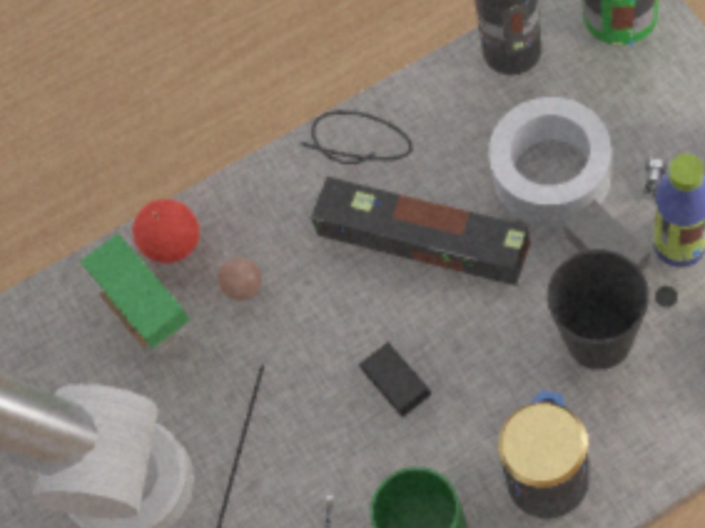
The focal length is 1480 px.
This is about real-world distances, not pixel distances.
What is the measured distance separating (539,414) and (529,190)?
250 millimetres

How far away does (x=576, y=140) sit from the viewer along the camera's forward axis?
1.427 meters

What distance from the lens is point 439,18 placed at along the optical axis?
2.310 metres

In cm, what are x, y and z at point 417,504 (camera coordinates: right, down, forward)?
(5.7, 21.3, 131.1)

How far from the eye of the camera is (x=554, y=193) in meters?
1.369

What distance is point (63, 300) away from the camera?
1.457 meters

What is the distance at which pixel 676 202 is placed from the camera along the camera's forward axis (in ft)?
4.162

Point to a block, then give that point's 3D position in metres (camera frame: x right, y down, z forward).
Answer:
(394, 379), at (0.038, 0.104, 1.347)

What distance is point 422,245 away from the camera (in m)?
1.378

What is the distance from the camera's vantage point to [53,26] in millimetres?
2410

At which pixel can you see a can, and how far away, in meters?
(544,459), 1.199 meters

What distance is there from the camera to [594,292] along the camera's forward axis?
4.381 ft

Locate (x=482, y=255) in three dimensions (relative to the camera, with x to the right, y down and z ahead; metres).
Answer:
(0.119, -0.008, 1.364)
